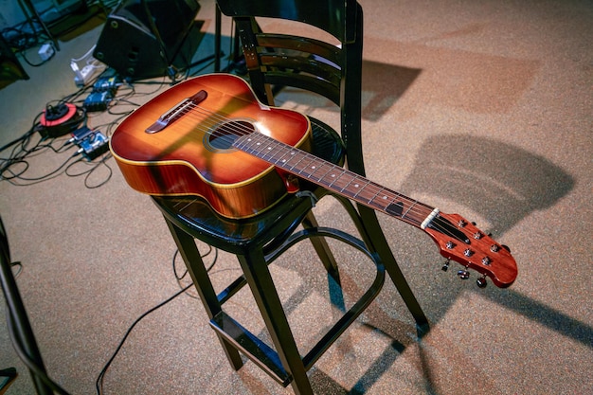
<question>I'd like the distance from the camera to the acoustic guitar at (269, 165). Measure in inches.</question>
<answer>42.9 in from the camera.</answer>
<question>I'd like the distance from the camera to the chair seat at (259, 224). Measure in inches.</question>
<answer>43.2 in from the camera.</answer>
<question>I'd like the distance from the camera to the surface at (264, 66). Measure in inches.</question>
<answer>54.1 in from the camera.</answer>
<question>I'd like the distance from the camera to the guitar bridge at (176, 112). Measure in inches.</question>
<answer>50.4 in from the camera.</answer>
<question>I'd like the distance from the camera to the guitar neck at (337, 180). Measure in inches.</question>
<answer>42.1 in from the camera.</answer>
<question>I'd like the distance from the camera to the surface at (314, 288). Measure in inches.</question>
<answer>68.2 in from the camera.</answer>
